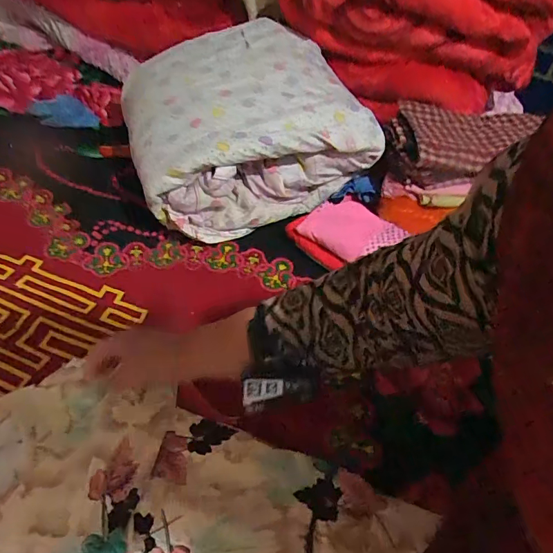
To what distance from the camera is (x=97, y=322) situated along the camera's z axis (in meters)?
0.664

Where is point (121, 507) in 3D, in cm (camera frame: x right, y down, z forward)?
(-16.4, 24.5, 47.1)

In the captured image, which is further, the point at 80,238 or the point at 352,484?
the point at 80,238

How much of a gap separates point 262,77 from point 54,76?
62.4cm

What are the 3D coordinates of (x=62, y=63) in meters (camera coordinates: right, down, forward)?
(-0.529, -0.527, 1.099)

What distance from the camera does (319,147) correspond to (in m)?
0.720

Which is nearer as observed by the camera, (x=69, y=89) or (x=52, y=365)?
(x=52, y=365)

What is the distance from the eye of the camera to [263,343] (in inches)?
16.60

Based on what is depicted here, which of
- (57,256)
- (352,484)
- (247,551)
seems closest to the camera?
(247,551)

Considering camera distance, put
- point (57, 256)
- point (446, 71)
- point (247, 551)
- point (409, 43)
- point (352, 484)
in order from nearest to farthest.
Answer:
1. point (247, 551)
2. point (352, 484)
3. point (57, 256)
4. point (409, 43)
5. point (446, 71)

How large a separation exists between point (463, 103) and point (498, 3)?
22.2 centimetres

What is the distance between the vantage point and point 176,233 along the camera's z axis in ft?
2.552

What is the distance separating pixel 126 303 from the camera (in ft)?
2.274

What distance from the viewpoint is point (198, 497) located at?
49.2 centimetres

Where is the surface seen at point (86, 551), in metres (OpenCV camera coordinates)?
(-0.192, 0.277, 0.448)

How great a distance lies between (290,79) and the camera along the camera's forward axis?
0.757 m

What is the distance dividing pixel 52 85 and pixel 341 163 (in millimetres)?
746

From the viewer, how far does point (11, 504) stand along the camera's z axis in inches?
19.07

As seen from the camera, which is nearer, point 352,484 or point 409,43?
point 352,484

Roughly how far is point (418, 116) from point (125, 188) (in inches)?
22.35

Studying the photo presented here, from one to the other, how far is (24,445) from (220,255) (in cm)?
39.0

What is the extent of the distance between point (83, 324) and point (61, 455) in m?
0.195

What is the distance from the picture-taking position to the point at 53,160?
2.969ft
